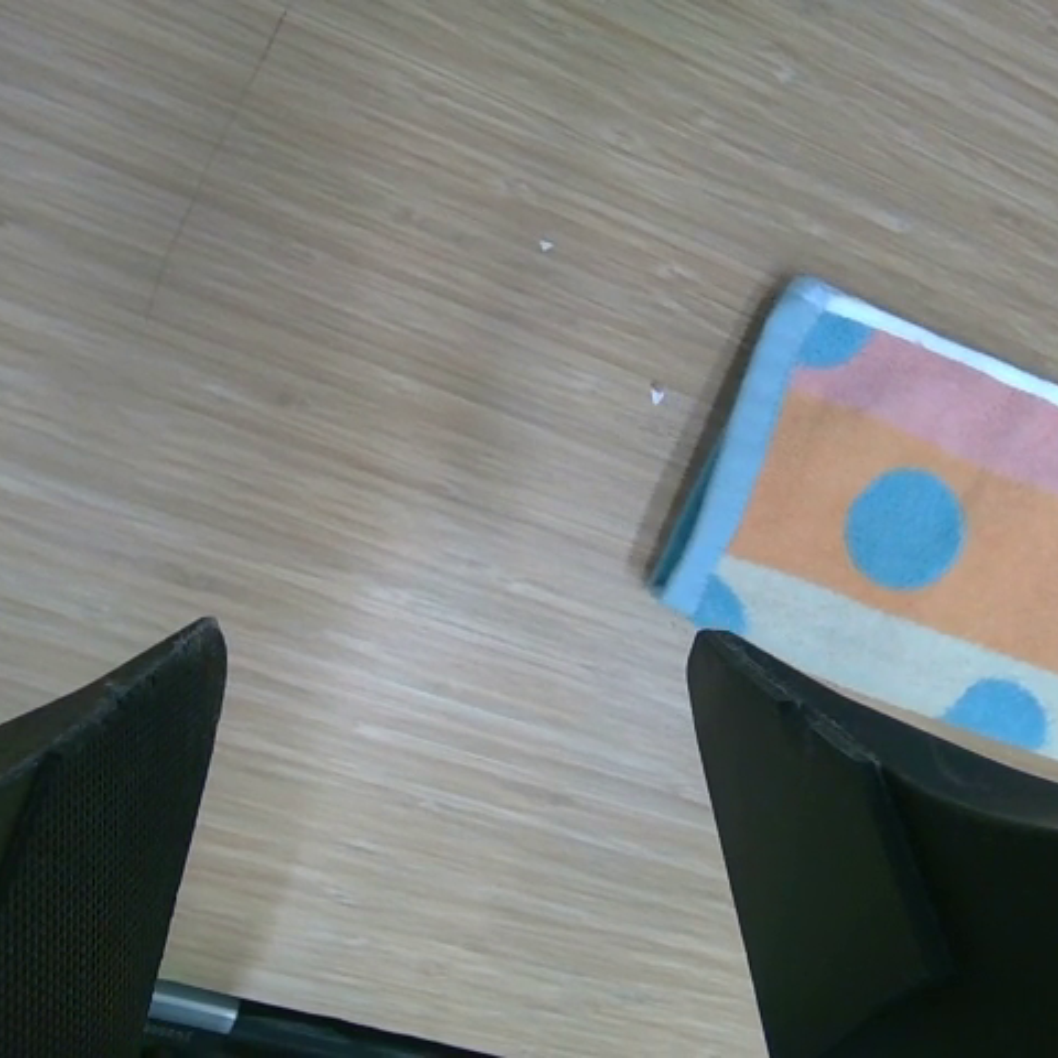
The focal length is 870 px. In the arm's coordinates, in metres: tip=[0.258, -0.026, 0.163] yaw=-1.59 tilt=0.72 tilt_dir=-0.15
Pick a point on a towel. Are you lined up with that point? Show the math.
Towel: pixel (940, 530)
Going straight down, the gripper lands at: (417, 513)
Offset right in the picture ~ 0.194 m
Offset up in the picture ~ -0.009 m
Picture right, in the arm's axes = (cos(yaw), sin(yaw)) = (cos(-1.59), sin(-1.59)) = (-0.019, -1.000)
Picture up, in the arm's axes = (-sin(yaw), cos(yaw)) = (1.000, -0.019)
Move = offset right * picture right + offset up * picture up = 0.194 * (-0.019, -1.000) + (-0.009) * (1.000, -0.019) = (-0.013, -0.194) m
New position = tip + move = (0.258, -0.026) + (-0.013, -0.194) = (0.245, -0.220) m
Distance to move = sqrt((-0.013)**2 + (-0.194)**2) = 0.194 m
Lined up (within 0.02 m)? 0.194 >= 0.02, so no
